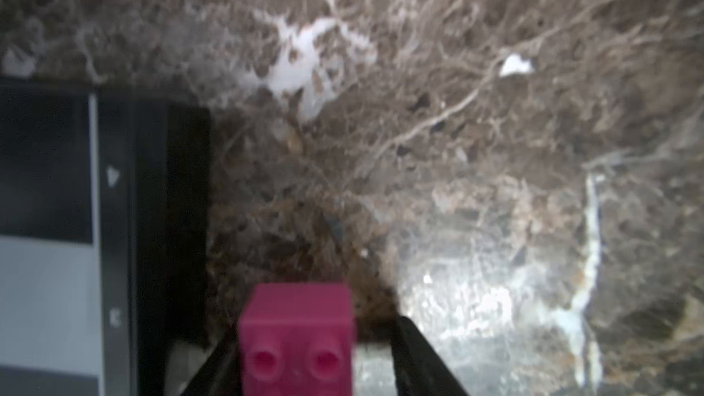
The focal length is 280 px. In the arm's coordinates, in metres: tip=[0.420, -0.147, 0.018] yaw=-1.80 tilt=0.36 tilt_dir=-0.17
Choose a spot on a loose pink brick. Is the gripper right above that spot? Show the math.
Loose pink brick: pixel (298, 354)
Where the gripper would land: (317, 329)
Offset right in the picture ≈ -0.004 m
Offset up in the picture ≈ 0.005 m (as if seen from straight overhead; perspective puts the point's pixel below the landing spot)
Picture right, in the arm's axes = (cos(yaw), sin(yaw)) = (cos(-1.80), sin(-1.80)) = (-0.227, -0.974)
Picture up, in the arm's axes = (-sin(yaw), cos(yaw)) = (0.974, -0.227)
Move = offset right * picture right + offset up * picture up = -0.004 * (-0.227, -0.974) + 0.005 * (0.974, -0.227) = (0.006, 0.003) m
New position = tip + move = (0.420, -0.147) + (0.006, 0.003) = (0.426, -0.144) m
Distance to move = sqrt(0.006^2 + 0.003^2) = 0.007 m
Lined up (within 0.02 m)? 0.007 < 0.02, so yes
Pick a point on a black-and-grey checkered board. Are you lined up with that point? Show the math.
Black-and-grey checkered board: pixel (12, 232)
Where the gripper would land: (317, 329)
Offset right in the picture ≈ -0.070 m
Offset up in the picture ≈ 0.041 m
Picture right, in the arm's axes = (cos(yaw), sin(yaw)) = (cos(-1.80), sin(-1.80)) = (-0.227, -0.974)
Picture up, in the arm's axes = (-sin(yaw), cos(yaw)) = (0.974, -0.227)
Move = offset right * picture right + offset up * picture up = -0.070 * (-0.227, -0.974) + 0.041 * (0.974, -0.227) = (0.056, 0.059) m
New position = tip + move = (0.420, -0.147) + (0.056, 0.059) = (0.476, -0.088) m
Distance to move = sqrt(0.056^2 + 0.059^2) = 0.081 m
Lined up (within 0.02 m)? 0.081 >= 0.02, so no
